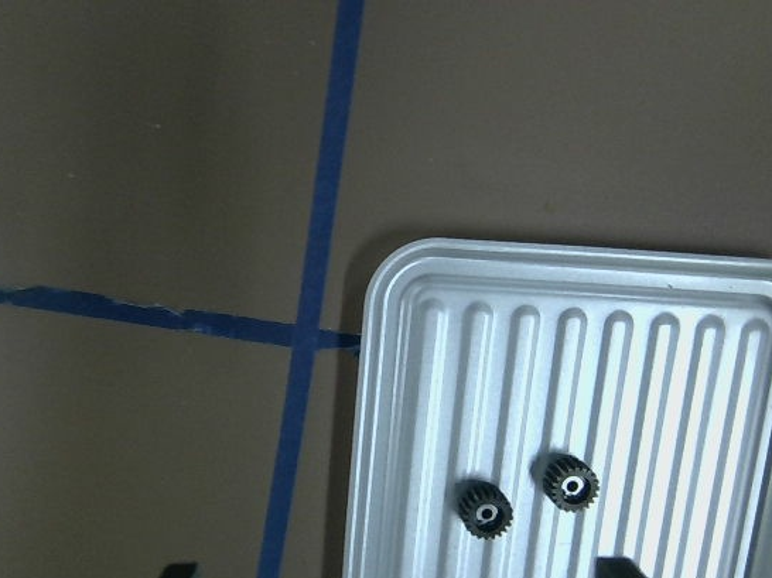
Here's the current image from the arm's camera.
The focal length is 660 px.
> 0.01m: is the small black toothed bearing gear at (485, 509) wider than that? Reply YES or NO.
YES
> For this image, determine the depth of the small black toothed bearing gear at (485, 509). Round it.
I'd say 29cm.
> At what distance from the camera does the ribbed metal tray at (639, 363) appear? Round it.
The ribbed metal tray at (639, 363) sits about 28cm away.
